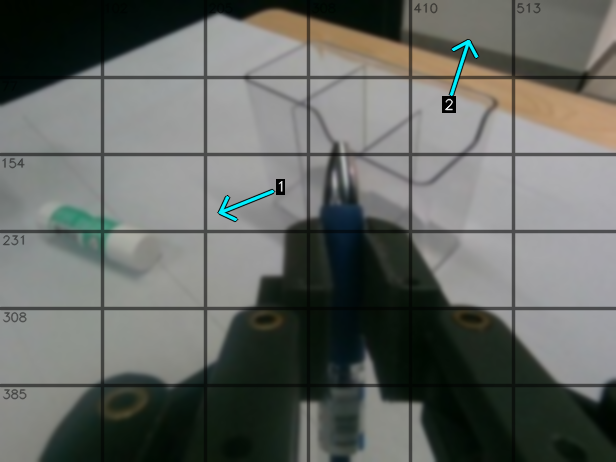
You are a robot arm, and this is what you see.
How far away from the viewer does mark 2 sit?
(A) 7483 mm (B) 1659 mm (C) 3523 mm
B
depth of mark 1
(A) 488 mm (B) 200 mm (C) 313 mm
C
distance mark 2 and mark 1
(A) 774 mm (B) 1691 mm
B
